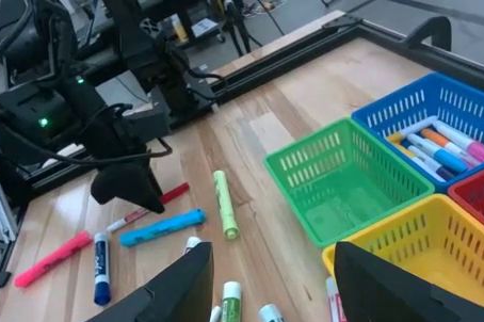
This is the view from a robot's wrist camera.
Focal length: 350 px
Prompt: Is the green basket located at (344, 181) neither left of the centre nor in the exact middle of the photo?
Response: yes

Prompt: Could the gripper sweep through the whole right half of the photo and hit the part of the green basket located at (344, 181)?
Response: yes

